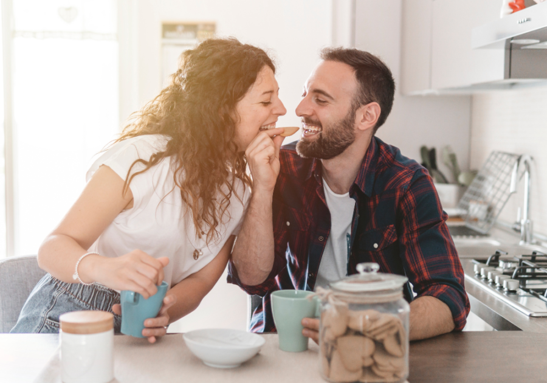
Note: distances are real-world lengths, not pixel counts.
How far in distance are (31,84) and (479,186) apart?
8.80 feet

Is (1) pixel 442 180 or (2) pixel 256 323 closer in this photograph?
(2) pixel 256 323

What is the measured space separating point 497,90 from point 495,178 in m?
0.46

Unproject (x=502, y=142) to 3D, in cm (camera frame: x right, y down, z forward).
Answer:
(121, -26, 269)

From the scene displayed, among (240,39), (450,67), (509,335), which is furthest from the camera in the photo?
(240,39)

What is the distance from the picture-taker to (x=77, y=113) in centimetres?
308

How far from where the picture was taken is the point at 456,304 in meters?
1.19

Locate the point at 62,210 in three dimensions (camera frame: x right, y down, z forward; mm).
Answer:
(-1292, 114, 3109)

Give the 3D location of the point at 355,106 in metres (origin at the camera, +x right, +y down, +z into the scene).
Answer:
(0.27, -0.28, 1.70)

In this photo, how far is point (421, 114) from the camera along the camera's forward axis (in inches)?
120

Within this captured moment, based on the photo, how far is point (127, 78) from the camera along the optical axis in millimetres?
3051

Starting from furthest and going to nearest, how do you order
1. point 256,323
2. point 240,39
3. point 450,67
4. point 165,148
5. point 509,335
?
point 240,39
point 450,67
point 256,323
point 165,148
point 509,335

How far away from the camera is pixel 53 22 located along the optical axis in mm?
2986

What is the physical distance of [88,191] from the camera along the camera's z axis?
1146mm

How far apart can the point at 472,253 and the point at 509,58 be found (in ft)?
2.72

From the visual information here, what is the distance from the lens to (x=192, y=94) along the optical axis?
1.33 meters

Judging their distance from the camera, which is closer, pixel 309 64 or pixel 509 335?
pixel 509 335

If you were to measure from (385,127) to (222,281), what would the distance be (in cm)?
132

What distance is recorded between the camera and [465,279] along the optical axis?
1.77 metres

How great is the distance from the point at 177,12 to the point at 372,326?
255 cm

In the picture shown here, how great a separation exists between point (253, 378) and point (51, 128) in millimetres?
2708

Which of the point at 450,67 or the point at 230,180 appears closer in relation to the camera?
the point at 230,180

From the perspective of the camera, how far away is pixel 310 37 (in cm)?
288
